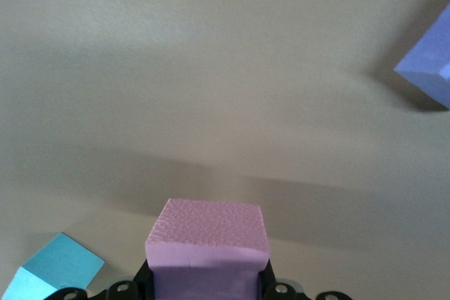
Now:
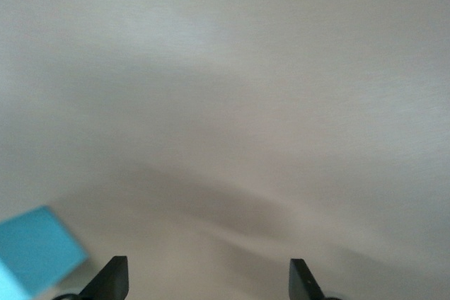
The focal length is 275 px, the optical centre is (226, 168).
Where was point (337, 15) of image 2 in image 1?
[241, 56]
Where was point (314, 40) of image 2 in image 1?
[229, 76]
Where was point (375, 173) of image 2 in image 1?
[293, 159]
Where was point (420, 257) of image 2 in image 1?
[336, 207]
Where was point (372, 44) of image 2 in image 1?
[269, 72]
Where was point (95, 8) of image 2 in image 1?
[60, 79]
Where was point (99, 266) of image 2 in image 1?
[116, 266]
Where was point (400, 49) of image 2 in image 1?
[288, 72]
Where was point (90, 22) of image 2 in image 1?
[59, 91]
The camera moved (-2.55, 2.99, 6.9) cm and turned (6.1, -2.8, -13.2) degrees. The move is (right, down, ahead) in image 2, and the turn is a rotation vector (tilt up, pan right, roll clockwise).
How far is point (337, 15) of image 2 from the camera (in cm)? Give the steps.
In image 1: (241, 56)
Lens distortion: small
With the camera's turn undone = (241, 56) rotated by (-6.1, 2.8, 13.2) degrees = (275, 96)
Disparity in y = 96 - 15 = 81 px
Pixels from centre = 96 - 168 = -72 px
Depth = (focal length * move down - pixels from centre * move ahead) / disparity = (275 * 2.99 - (-72) * 6.9) / 81 = (822.25 - (-496.8)) / 81 = 1319.05 / 81 = 16.3 cm
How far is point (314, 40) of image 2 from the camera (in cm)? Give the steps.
In image 1: (229, 76)
Lens distortion: small
With the camera's turn undone = (229, 76) rotated by (-6.1, 2.8, 13.2) degrees = (259, 112)
Disparity in y = 112 - 40 = 72 px
Pixels from centre = 112 - 168 = -56 px
Depth = (focal length * move down - pixels from centre * move ahead) / disparity = (275 * 2.99 - (-56) * 6.9) / 72 = (822.25 - (-386.4)) / 72 = 1208.65 / 72 = 16.8 cm
